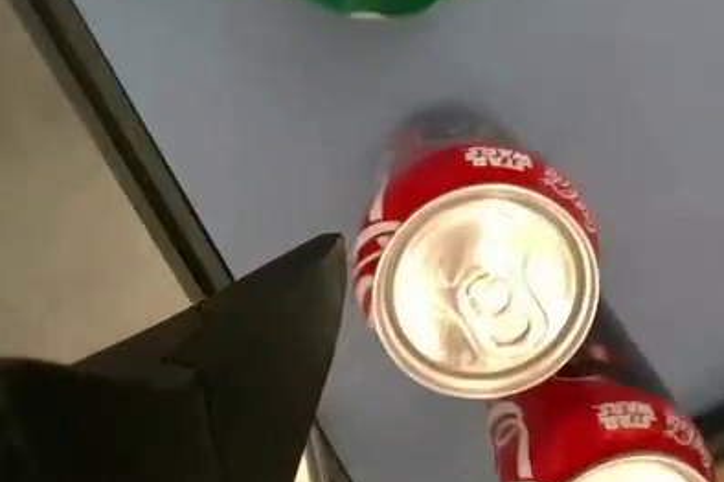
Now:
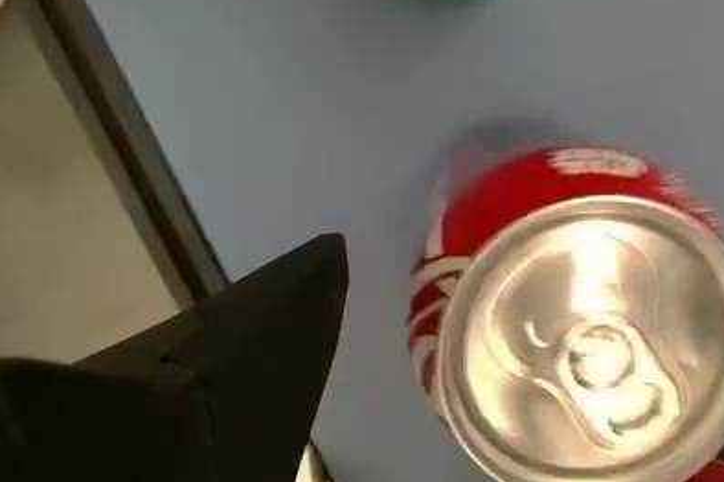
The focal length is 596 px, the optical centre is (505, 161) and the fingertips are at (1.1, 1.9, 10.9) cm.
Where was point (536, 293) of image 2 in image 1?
[446, 249]
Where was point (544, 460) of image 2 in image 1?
[450, 366]
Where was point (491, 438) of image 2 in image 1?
[411, 350]
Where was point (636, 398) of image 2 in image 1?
[513, 324]
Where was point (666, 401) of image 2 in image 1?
[533, 327]
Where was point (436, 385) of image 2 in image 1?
[372, 311]
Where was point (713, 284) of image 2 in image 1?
[566, 246]
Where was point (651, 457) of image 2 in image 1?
[524, 365]
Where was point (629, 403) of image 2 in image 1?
[508, 328]
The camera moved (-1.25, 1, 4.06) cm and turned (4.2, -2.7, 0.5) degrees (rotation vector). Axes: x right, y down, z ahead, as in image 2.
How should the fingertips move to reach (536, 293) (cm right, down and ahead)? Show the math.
Match in image 1: (446, 249)
Lens distortion: small
Without the rotation = (446, 249) rotated by (-4.2, 2.7, -0.5) degrees = (475, 294)
Disparity in x = 475 − 536 = -61 px
Pixels from centre = 475 − 505 = -30 px
Depth = (focal length × move right − pixels from centre × move ahead) ÷ disparity = (596 × (-1.25) − (-30) × 4.06) ÷ (-61) = (-745 − (-121.8)) ÷ (-61) = -623.2 ÷ (-61) = 10.2 cm
Right of the camera = (x − centre x) × depth ÷ focal length = (536 − 505) × 10.2 ÷ 596 = 0.5 cm
Down from the camera = (y − centre y) × depth ÷ focal length = (293 − 161) × 10.2 ÷ 596 = 2.3 cm
From the fingertips = (right, down, depth) − fingertips = (0.5, 2.3, 10.2) − (1.1, 1.9, 10.9) = (-0.6, 0.4, -0.7) cm
Would the fingertips close on that exact spot? yes
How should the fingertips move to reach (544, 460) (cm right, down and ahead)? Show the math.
Match in image 1: (450, 366)
Lens distortion: small
Without the rotation = (450, 366) rotated by (-4.2, 2.7, -0.5) degrees = (479, 416)
Disparity in x = 479 − 544 = -65 px
Pixels from centre = 479 − 505 = -26 px
Depth = (focal length × move right − pixels from centre × move ahead) ÷ disparity = (596 × (-1.25) − (-26) × 4.06) ÷ (-65) = (-745 − (-105.56)) ÷ (-65) = -639.44 ÷ (-65) = 9.8 cm
Right of the camera = (x − centre x) × depth ÷ focal length = (544 − 505) × 9.8 ÷ 596 = 0.6 cm
Down from the camera = (y − centre y) × depth ÷ focal length = (460 − 161) × 9.8 ÷ 596 = 4.9 cm
From the fingertips = (right, down, depth) − fingertips = (0.6, 4.9, 9.8) − (1.1, 1.9, 10.9) = (-0.5, 3.0, -1.1) cm
Would the fingertips close on that exact spot? no
